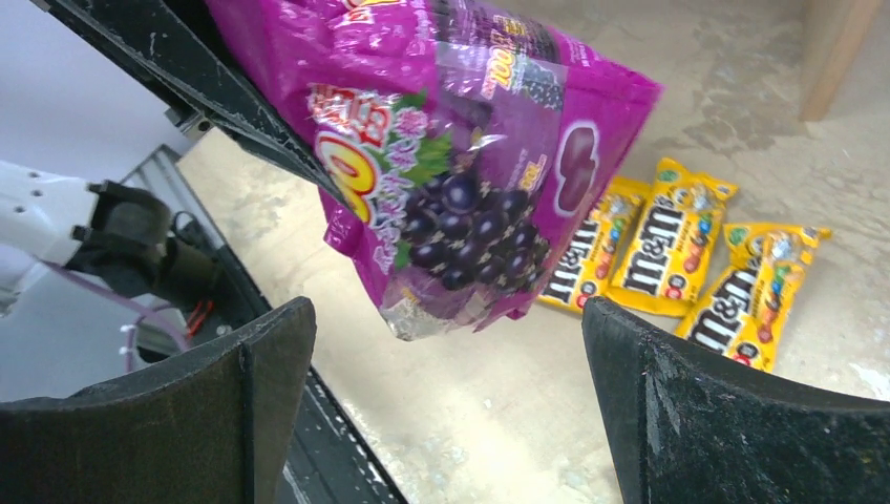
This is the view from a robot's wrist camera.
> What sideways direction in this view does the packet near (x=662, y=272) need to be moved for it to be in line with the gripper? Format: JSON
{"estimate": "left"}
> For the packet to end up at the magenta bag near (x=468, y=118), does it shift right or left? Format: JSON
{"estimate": "left"}
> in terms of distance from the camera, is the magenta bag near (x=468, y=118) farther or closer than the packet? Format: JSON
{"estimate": "closer"}
